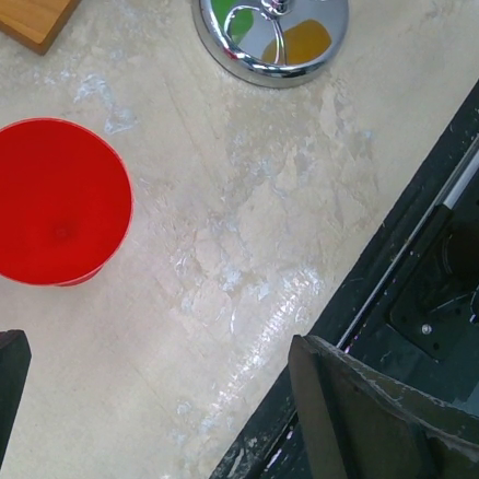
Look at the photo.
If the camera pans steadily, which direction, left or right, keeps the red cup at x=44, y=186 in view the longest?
left

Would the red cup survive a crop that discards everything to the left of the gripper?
no

